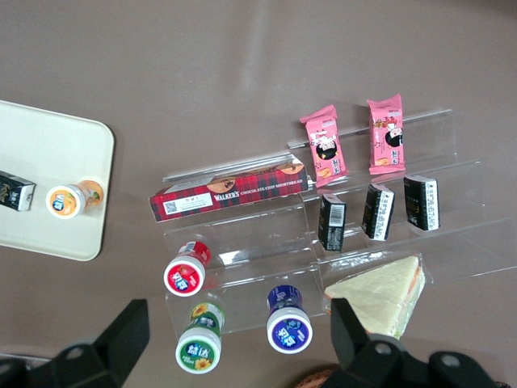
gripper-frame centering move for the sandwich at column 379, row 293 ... Right by 16.1 cm / down by 10.7 cm.
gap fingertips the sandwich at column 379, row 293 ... 30.7 cm.
